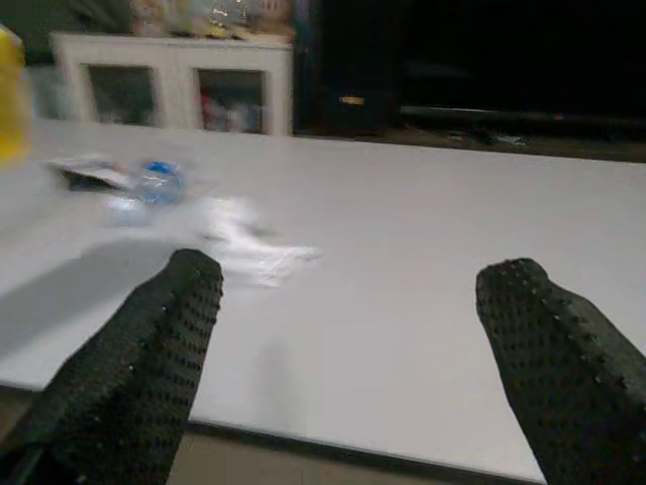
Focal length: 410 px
Please compare the point at [185, 374] and the point at [306, 466] and say which is nearer to the camera. -> the point at [185, 374]
Work out how far the tissue located at [248, 243] is from the point at [95, 422]. -> 14.2 inches
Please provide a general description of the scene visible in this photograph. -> A white tabletop fills most of the view, with a few small items, including crumpled white material, towards its left side. Two dark, textured gripper fingers reach in from the lower corners. Behind the table are a pale cabinet with items on top and a large dark area, and parts of the image are blurred.
Would you say the tissue located at [248, 243] sits under 8 inches away from the camera? Write 1 for yes and 0 for no. -> 0
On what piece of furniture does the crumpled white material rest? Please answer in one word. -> Table
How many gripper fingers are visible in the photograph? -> Two fingers
Is the point at [95, 422] farther from the camera than the point at [92, 183], or is it the other way around? -> the point at [92, 183]
